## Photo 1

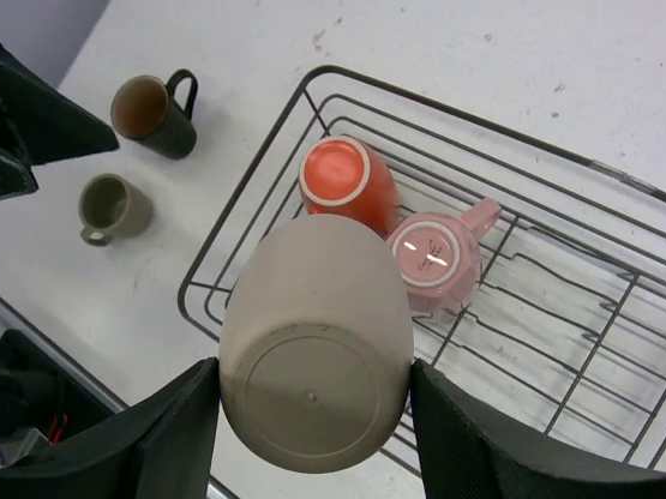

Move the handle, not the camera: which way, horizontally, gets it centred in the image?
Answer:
Right.
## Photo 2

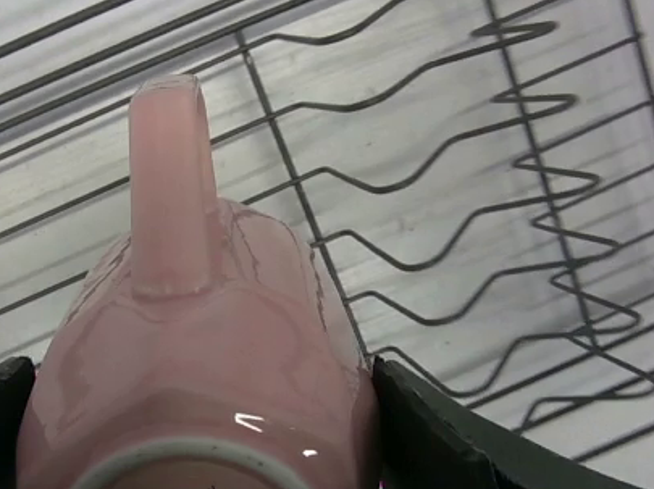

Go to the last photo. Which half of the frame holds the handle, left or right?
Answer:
Left.
